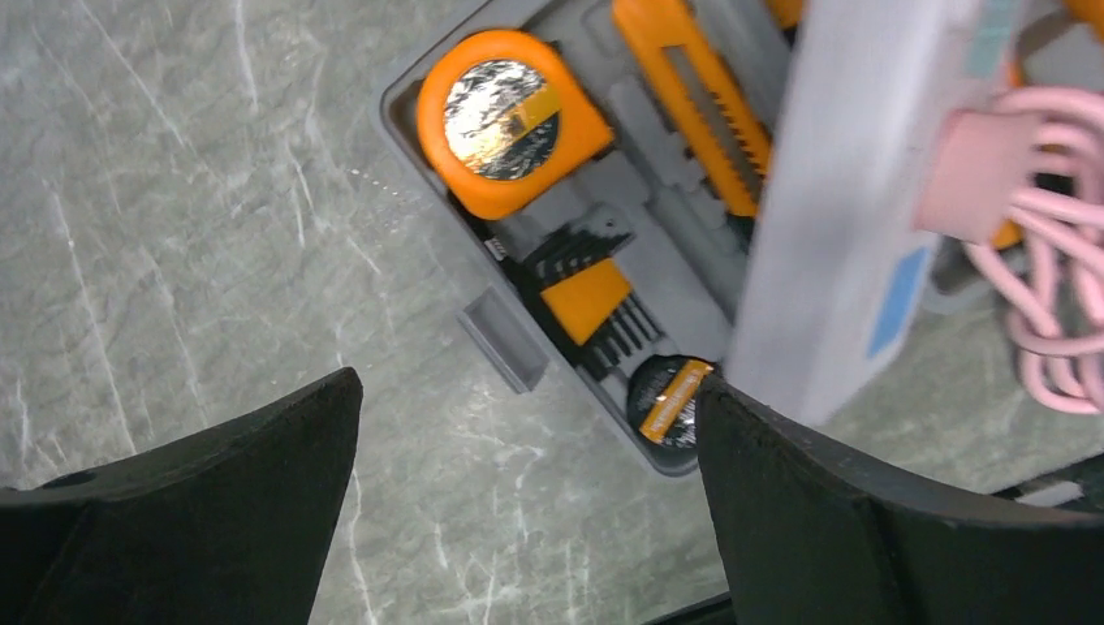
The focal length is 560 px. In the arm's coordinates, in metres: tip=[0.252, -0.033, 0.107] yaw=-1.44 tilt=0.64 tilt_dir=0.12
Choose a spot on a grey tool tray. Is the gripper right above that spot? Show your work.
Grey tool tray: pixel (634, 201)
Going straight down, the gripper lands at: (534, 313)
Offset right in the image: about 0.039 m
Offset up in the image: about 0.043 m
Image right, in the arm's axes = (cos(yaw), sin(yaw)) = (cos(-1.44), sin(-1.44)) = (0.130, -0.991)
Image up, in the arm's axes = (-sin(yaw), cos(yaw)) = (0.991, 0.130)
Move = offset right * image right + offset up * image up = 0.039 * (0.130, -0.991) + 0.043 * (0.991, 0.130) = (0.048, -0.033) m
Target = tip + move = (0.252, -0.033) + (0.048, -0.033) = (0.300, -0.066) m
Distance to move = sqrt(0.048^2 + (-0.033)^2) = 0.058 m
Lined up (within 0.02 m)? 0.058 >= 0.02, so no
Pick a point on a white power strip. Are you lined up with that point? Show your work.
White power strip: pixel (898, 61)
Going straight down, the gripper lands at: (534, 313)
Offset right in the image: about 0.083 m
Offset up in the image: about 0.079 m
Image right, in the arm's axes = (cos(yaw), sin(yaw)) = (cos(-1.44), sin(-1.44)) = (0.130, -0.991)
Image up, in the arm's axes = (-sin(yaw), cos(yaw)) = (0.991, 0.130)
Move = offset right * image right + offset up * image up = 0.083 * (0.130, -0.991) + 0.079 * (0.991, 0.130) = (0.089, -0.072) m
Target = tip + move = (0.252, -0.033) + (0.089, -0.072) = (0.341, -0.105) m
Distance to move = sqrt(0.089^2 + (-0.072)^2) = 0.114 m
Lined up (within 0.02 m)? 0.114 >= 0.02, so no
